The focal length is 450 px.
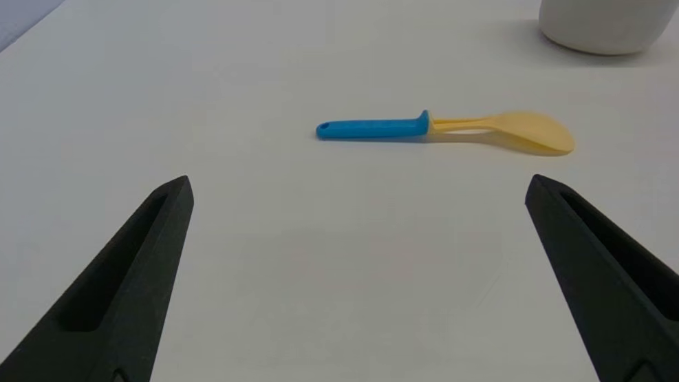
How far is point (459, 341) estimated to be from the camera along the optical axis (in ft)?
0.64

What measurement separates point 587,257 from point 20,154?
1.164 feet

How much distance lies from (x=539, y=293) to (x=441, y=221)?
6.4 centimetres

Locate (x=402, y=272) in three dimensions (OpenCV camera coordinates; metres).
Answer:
(0.032, 0.042, 0.225)

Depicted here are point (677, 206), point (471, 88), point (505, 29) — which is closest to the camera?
point (677, 206)

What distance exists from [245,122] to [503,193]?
0.625 feet

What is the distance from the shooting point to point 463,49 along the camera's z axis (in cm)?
43.1

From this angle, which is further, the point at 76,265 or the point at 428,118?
the point at 428,118

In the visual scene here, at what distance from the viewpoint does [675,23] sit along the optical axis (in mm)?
473

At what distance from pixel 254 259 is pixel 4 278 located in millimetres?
130

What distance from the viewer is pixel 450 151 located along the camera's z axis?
305 millimetres

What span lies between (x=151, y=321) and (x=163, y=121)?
0.930 feet

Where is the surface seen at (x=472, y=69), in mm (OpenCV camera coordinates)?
(117, -107, 397)

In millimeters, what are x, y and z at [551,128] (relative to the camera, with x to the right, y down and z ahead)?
(147, -43, 312)

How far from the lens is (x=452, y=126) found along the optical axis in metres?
0.31

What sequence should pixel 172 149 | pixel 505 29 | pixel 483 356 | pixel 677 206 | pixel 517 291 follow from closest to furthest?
pixel 483 356 < pixel 517 291 < pixel 677 206 < pixel 172 149 < pixel 505 29

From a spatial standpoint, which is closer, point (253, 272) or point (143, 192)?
point (253, 272)

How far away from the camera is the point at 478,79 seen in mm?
383

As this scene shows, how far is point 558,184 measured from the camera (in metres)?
0.11

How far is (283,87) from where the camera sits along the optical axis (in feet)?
1.24

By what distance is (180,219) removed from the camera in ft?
0.36

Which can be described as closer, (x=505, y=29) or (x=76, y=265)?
(x=76, y=265)
